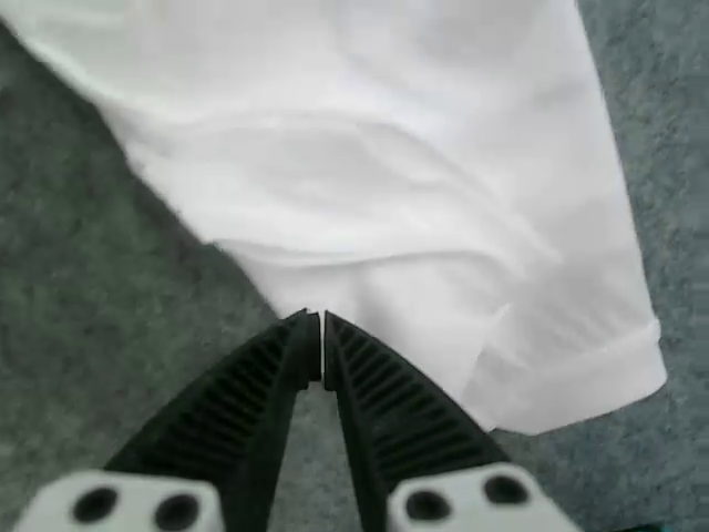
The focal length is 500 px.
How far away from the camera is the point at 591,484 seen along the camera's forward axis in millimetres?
226

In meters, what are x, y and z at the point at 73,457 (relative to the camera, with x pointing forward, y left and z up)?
(0.195, 0.106, -0.076)

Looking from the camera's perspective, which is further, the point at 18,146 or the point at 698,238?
the point at 698,238

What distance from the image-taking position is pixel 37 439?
0.19m

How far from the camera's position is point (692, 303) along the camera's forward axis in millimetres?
199

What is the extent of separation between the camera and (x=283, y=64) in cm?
15.3

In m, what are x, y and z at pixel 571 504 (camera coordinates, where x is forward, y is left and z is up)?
(0.229, -0.101, -0.111)

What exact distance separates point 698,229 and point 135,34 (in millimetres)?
204

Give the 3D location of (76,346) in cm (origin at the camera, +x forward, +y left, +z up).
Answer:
(17.9, 9.6, -3.0)

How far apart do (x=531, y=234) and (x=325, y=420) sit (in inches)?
4.16

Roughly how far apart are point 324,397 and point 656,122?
154mm

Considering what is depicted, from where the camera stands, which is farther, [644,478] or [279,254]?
[644,478]

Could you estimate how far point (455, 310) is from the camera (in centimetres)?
17.7

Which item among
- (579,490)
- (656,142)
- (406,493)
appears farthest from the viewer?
(579,490)

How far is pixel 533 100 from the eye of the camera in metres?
0.17

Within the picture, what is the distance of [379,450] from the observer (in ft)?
0.28

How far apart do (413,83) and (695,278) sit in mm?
135

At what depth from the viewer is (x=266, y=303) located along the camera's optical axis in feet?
0.59

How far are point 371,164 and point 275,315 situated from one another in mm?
64

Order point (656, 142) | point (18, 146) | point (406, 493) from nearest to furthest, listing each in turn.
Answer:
point (406, 493) < point (18, 146) < point (656, 142)

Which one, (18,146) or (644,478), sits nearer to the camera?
(18,146)

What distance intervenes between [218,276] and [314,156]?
0.05 metres

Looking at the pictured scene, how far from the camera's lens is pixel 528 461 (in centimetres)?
21.7
